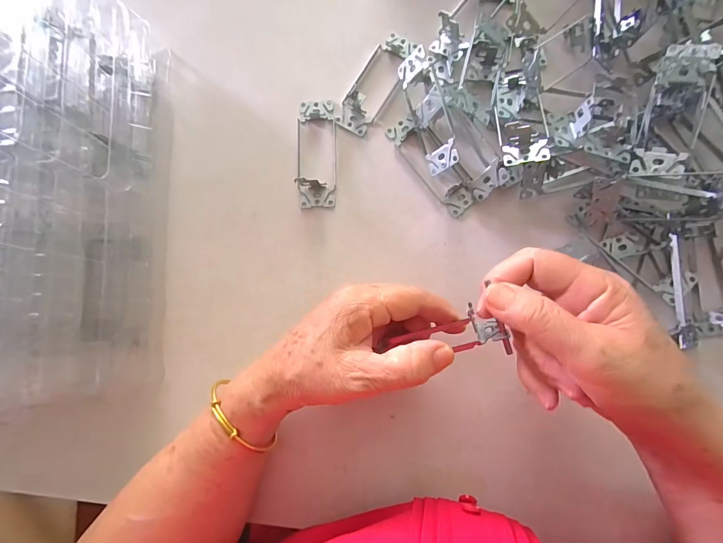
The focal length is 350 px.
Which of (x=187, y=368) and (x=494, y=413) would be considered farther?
(x=187, y=368)

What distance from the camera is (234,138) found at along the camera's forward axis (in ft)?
1.14

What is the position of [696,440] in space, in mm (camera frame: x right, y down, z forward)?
(174, 88, 184)

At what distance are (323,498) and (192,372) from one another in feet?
0.54

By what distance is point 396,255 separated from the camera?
0.32 metres

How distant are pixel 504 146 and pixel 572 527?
1.014 ft

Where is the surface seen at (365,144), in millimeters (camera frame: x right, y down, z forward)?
(4, -121, 336)

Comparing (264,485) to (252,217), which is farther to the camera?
(252,217)

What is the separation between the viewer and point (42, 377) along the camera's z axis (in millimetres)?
240

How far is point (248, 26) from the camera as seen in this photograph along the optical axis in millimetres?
362

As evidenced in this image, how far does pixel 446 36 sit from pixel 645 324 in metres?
0.30

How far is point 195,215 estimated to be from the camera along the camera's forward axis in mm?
343

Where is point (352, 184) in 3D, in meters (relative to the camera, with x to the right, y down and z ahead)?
(-0.008, -0.082, 0.333)

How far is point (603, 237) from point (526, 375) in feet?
0.48

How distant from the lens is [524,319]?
200 millimetres

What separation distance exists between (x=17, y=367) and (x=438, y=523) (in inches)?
11.34

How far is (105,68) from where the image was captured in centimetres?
31.1

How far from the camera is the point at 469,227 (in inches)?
12.50

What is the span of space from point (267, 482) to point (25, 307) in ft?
0.72

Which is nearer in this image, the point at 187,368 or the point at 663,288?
the point at 663,288

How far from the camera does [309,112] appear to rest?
343mm
